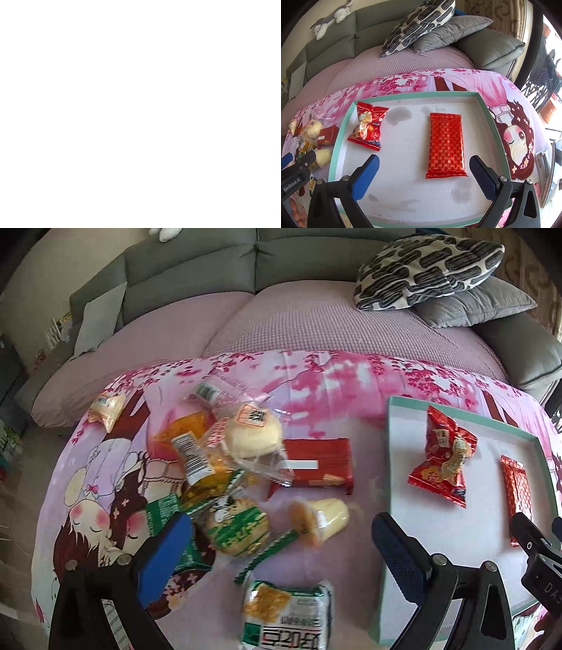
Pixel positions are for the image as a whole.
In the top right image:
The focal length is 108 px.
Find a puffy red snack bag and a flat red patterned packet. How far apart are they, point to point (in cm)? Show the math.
Puffy red snack bag: pixel (367, 125), depth ≈ 16.5 cm
Flat red patterned packet: pixel (446, 145), depth ≈ 16.3 cm
Offset in the image plane ≈ 13.4 cm
Depth offset = 16.5 - 16.3 = 0.2 cm
Straight-line distance = √(offset in the image plane² + depth offset²) = √(13.4² + 0.2²) = 13.4 cm
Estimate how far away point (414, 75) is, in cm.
29.1
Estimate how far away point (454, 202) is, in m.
0.122
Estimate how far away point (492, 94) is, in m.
0.243
